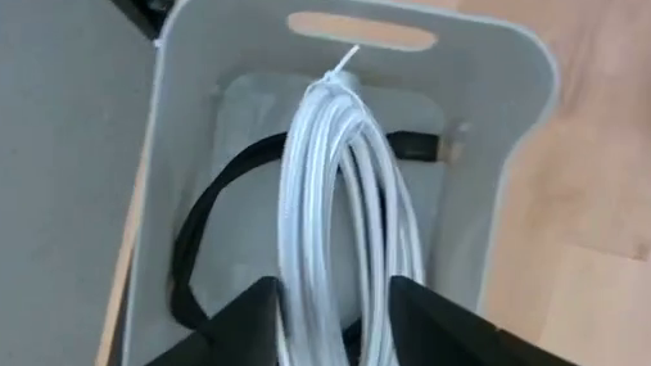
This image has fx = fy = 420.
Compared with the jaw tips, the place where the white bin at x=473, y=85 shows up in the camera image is higher.
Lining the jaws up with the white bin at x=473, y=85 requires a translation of 69 mm right and 48 mm up.
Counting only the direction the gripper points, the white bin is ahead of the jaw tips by 95 mm.
